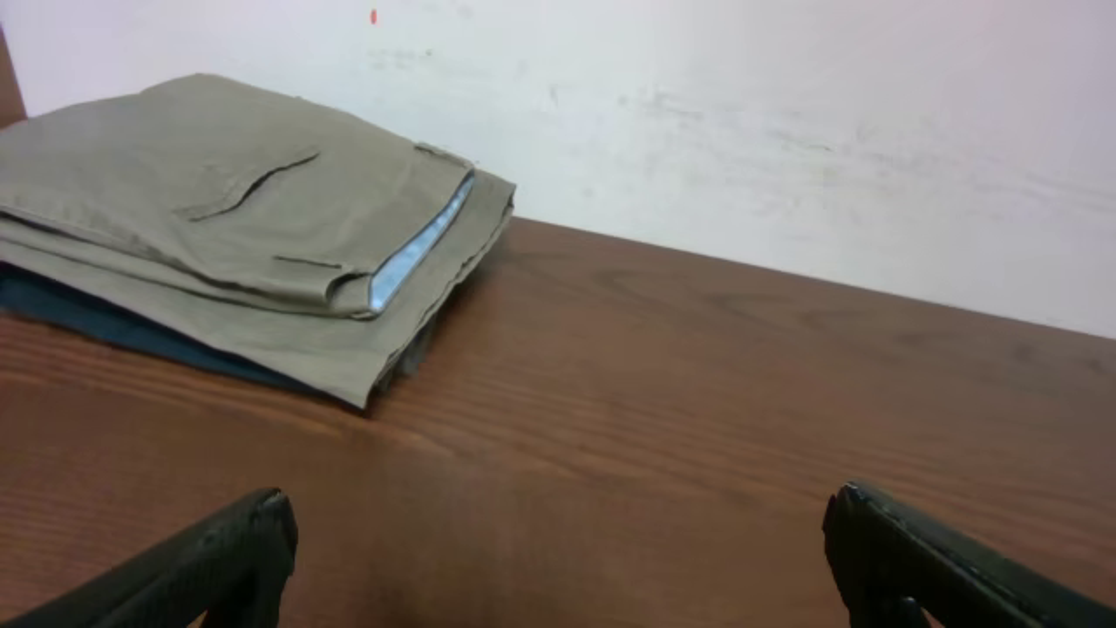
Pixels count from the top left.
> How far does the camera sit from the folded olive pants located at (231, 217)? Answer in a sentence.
The folded olive pants located at (231, 217) sits 13.8 inches from the camera.
